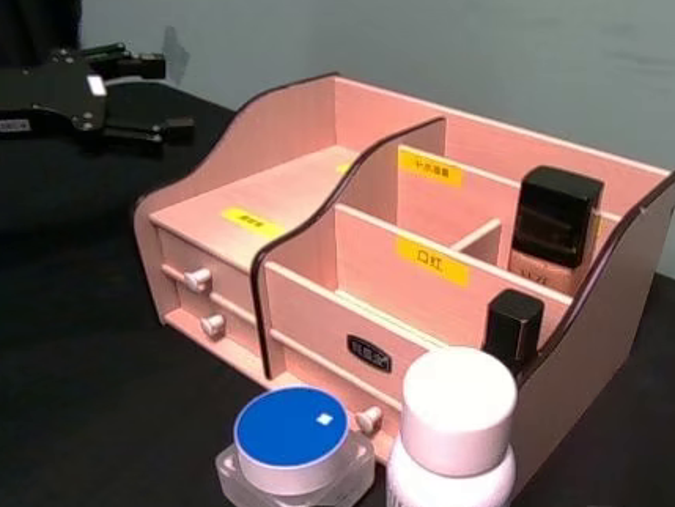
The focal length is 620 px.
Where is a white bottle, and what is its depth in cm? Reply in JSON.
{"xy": [452, 469], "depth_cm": 18.8}
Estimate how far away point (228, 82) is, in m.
0.796
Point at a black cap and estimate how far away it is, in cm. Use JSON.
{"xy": [559, 199], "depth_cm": 30.4}
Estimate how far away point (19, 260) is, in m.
0.496
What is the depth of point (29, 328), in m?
0.427
